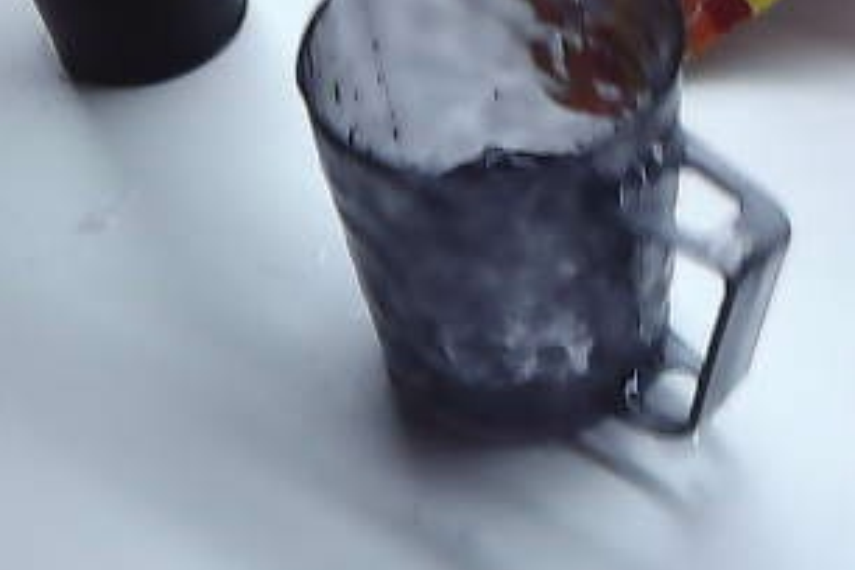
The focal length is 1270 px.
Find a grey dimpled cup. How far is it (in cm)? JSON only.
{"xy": [493, 65], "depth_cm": 30.4}
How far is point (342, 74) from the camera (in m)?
0.27
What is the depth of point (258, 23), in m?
0.42
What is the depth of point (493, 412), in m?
0.29
